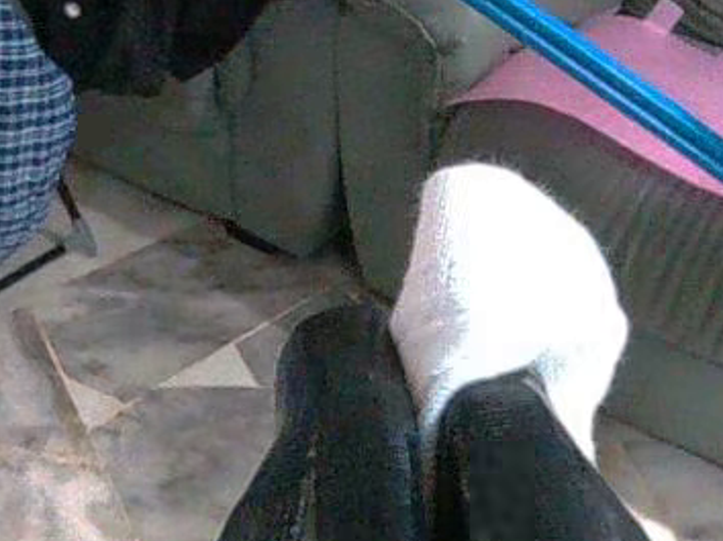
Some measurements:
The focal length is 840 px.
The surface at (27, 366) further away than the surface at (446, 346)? yes
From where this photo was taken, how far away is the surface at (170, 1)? around 83.0 centimeters
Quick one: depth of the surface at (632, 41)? around 111.9 centimeters
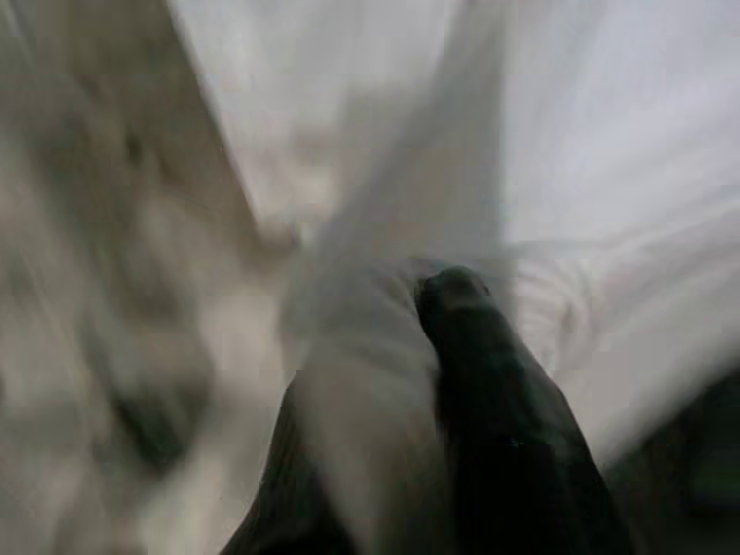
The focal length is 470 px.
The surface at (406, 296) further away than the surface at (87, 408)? no
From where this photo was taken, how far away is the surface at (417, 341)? around 6.8 centimeters
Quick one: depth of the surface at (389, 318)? around 7.4 centimeters
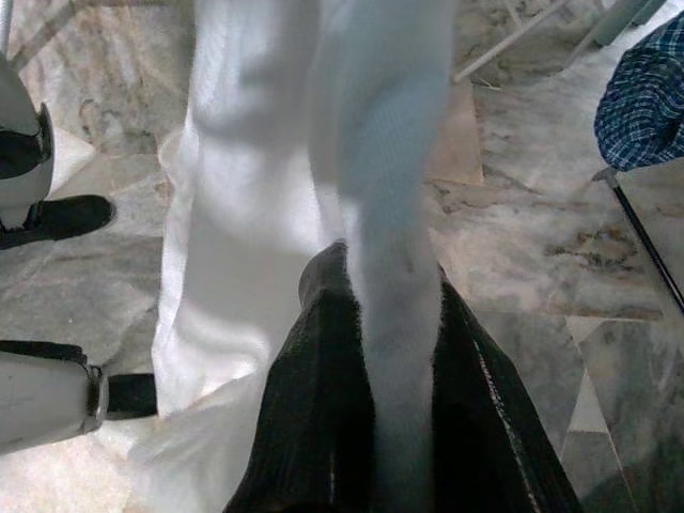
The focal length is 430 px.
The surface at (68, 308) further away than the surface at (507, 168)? no
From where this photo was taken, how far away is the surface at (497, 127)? around 104.3 centimeters
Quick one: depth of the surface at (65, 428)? around 37.2 centimeters
